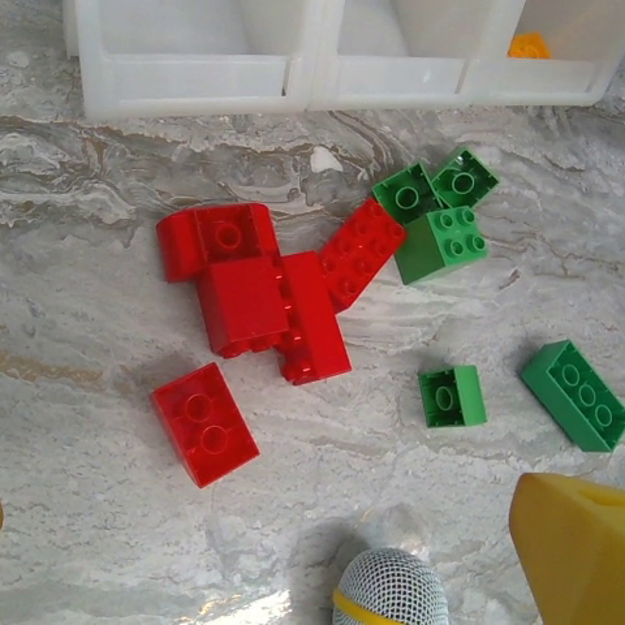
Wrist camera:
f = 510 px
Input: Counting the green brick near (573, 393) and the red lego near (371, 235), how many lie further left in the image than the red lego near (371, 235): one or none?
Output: none
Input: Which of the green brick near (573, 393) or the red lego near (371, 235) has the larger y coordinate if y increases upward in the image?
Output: the red lego
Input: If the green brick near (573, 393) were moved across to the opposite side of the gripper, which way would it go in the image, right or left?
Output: left
